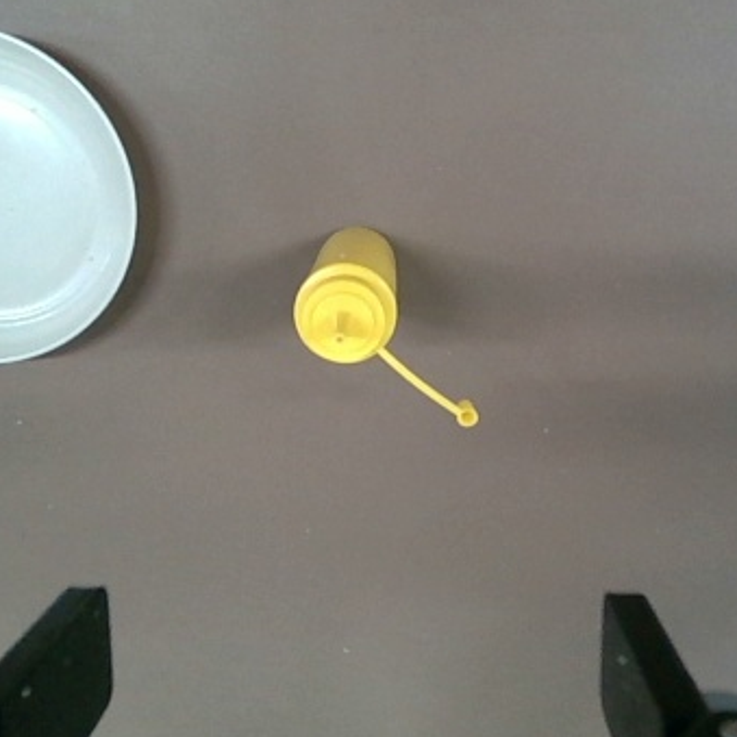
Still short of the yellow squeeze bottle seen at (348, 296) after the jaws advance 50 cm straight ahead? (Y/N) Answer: N
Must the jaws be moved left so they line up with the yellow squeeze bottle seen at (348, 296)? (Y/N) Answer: Y
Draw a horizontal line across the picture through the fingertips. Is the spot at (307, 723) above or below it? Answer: below
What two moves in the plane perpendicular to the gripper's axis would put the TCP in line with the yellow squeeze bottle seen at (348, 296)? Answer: 1.8 cm left, then 3.9 cm up
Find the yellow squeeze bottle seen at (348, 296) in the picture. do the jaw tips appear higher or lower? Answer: lower
